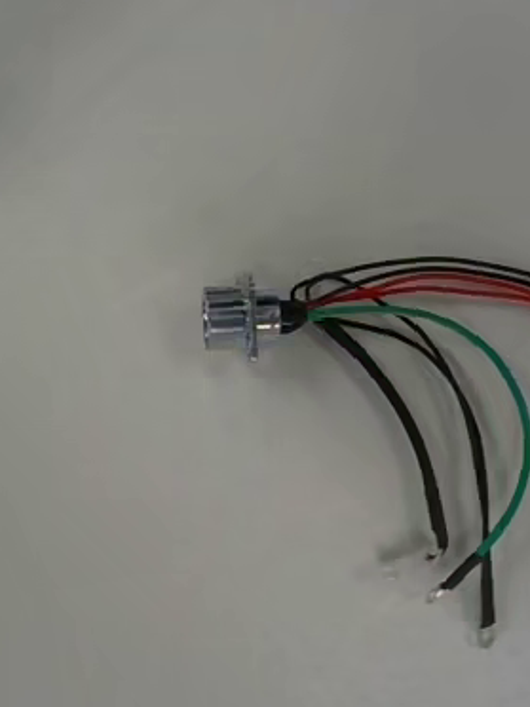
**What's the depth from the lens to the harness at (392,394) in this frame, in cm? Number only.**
30.6

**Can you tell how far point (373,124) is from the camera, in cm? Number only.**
33.1

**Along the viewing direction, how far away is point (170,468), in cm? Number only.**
32.6

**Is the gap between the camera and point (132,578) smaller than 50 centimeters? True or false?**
True

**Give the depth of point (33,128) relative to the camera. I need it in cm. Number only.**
37.0

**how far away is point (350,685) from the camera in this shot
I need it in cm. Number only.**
29.4

